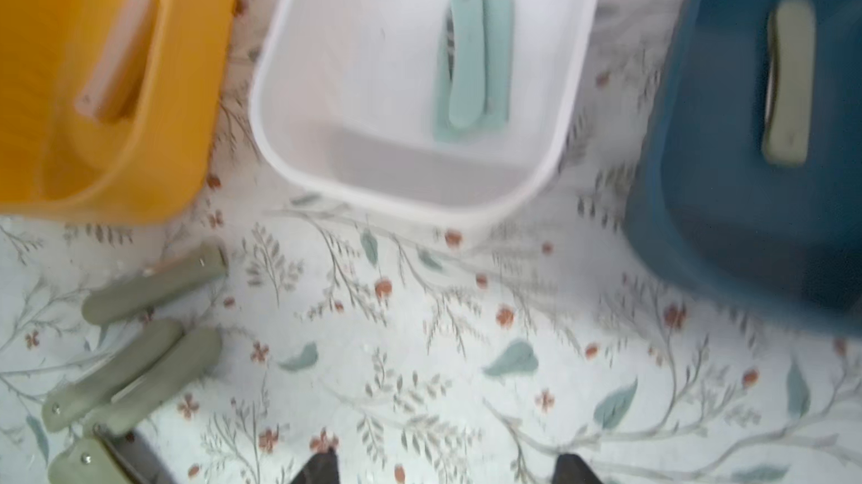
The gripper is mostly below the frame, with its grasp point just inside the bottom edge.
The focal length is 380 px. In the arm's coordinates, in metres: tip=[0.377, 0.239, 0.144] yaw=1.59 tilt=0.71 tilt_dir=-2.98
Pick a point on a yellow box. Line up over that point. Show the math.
Yellow box: pixel (9, 153)
Spot straight below the gripper: (474, 412)
Offset right in the picture ~ -0.320 m
Offset up in the picture ~ 0.157 m
Picture right, in the arm's axes = (cos(yaw), sin(yaw)) = (cos(1.59), sin(1.59)) = (-0.019, 1.000)
Picture up, in the arm's axes = (-sin(yaw), cos(yaw)) = (-1.000, -0.019)
Move = offset right * picture right + offset up * picture up = -0.320 * (-0.019, 1.000) + 0.157 * (-1.000, -0.019) = (-0.151, -0.323) m
Goal = tip + move = (0.377, 0.239) + (-0.151, -0.323) = (0.226, -0.084) m
Length of the move = sqrt((-0.151)**2 + (-0.323)**2) = 0.357 m
Lined up already (within 0.02 m)? 0.357 >= 0.02, so no
